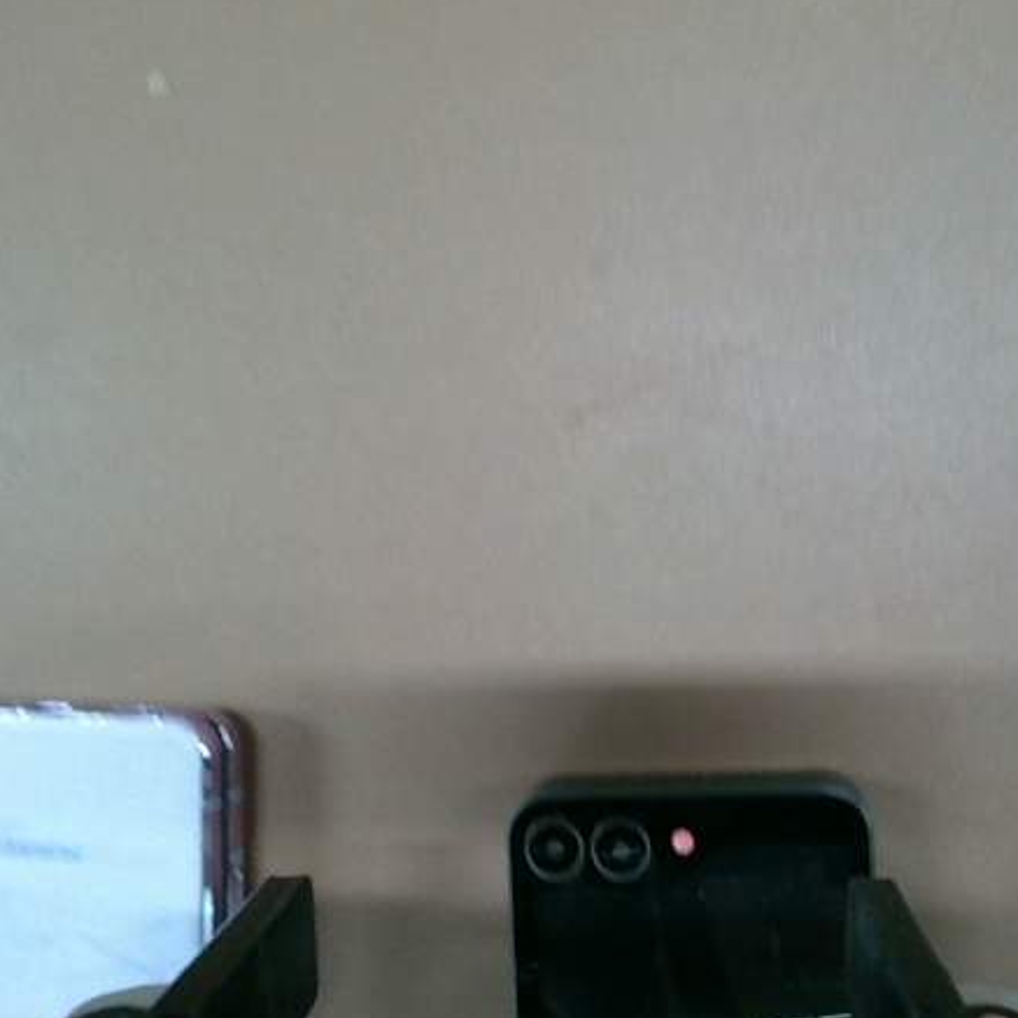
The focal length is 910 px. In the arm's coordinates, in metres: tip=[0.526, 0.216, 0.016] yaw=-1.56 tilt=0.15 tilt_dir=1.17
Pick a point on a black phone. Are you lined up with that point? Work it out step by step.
Black phone: pixel (690, 923)
Going straight down, the gripper lands at: (589, 884)
Offset right in the picture ≈ 0.019 m
Offset up in the picture ≈ -0.007 m
Picture right, in the arm's axes = (cos(yaw), sin(yaw)) = (cos(-1.56), sin(-1.56)) = (0.011, -1.000)
Picture up, in the arm's axes = (-sin(yaw), cos(yaw)) = (1.000, 0.011)
Move = offset right × picture right + offset up × picture up = 0.019 × (0.011, -1.000) + (-0.007) × (1.000, 0.011) = (-0.007, -0.019) m
New position = tip + move = (0.526, 0.216) + (-0.007, -0.019) = (0.519, 0.197) m
Distance to move = √((-0.007)² + (-0.019)²) = 0.02025 m
Lined up (within 0.02 m)? 0.02025 ≥ 0.02, so no
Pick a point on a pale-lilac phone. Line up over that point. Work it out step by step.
Pale-lilac phone: pixel (50, 884)
Going straight down, the gripper lands at: (589, 884)
Offset right in the picture ≈ -0.116 m
Offset up in the picture ≈ -0.006 m
Picture right, in the arm's axes = (cos(yaw), sin(yaw)) = (cos(-1.56), sin(-1.56)) = (0.011, -1.000)
Picture up, in the arm's axes = (-sin(yaw), cos(yaw)) = (1.000, 0.011)
Move = offset right × picture right + offset up × picture up = -0.116 × (0.011, -1.000) + (-0.006) × (1.000, 0.011) = (-0.007, 0.116) m
New position = tip + move = (0.526, 0.216) + (-0.007, 0.116) = (0.519, 0.332) m
Distance to move = √((-0.007)² + 0.116²) = 0.116 m
Lined up before moving (within 0.02 m)? 0.116 ≥ 0.02, so no
